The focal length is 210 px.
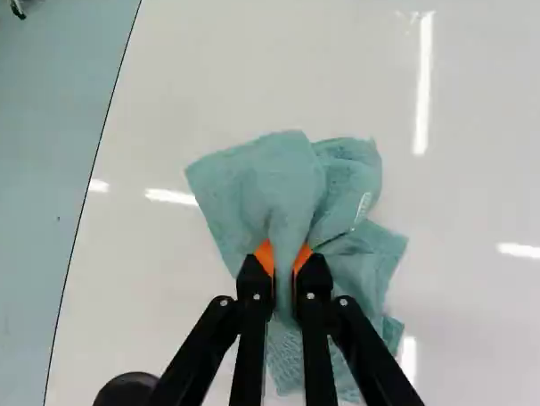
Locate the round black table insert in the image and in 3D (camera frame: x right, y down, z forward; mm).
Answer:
(125, 394), at (-133, 176, 189)

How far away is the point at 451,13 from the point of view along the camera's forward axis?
24.6 cm

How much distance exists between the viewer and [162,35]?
26.6cm

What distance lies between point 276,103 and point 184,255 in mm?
188

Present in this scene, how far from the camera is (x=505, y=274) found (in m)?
0.186

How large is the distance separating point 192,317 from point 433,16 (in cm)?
43.4

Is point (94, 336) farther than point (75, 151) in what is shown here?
No

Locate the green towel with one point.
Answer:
(274, 180)

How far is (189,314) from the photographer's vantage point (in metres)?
0.201

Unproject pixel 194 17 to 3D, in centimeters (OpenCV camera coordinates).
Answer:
(-9.1, -22.6, 26.8)

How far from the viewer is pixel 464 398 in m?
0.168

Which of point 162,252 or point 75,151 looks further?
point 75,151

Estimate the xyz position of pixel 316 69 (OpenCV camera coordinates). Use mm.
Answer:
(53, -151, 243)

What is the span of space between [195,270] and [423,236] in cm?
22.7

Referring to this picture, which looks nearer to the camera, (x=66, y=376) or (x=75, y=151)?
(x=66, y=376)

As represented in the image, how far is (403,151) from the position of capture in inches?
8.56

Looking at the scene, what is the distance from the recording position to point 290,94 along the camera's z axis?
239 mm

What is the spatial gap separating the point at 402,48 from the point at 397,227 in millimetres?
209

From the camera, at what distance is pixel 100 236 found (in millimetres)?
223
